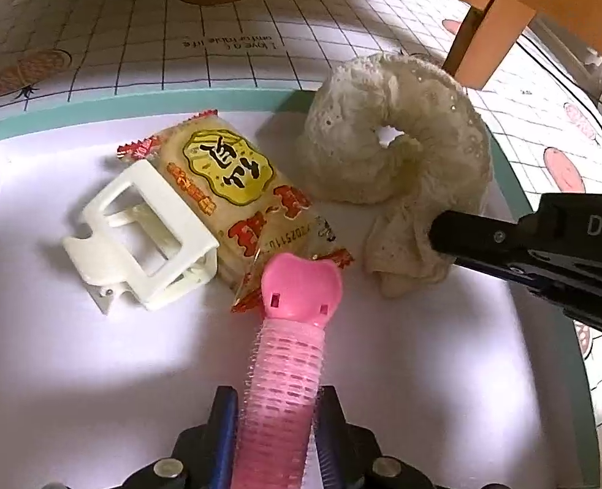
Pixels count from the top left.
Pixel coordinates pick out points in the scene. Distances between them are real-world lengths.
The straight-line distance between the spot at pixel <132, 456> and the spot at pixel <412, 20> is 17 inches.
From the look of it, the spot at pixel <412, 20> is 14 inches from the camera.
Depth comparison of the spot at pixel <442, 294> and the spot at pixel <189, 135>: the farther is the spot at pixel <442, 294>.
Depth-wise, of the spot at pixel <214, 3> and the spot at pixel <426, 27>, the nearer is the spot at pixel <214, 3>.
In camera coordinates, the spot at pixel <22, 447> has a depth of 4 inches.
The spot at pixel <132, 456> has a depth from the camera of 4 inches.
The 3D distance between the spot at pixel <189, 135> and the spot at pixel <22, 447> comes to 6 inches.
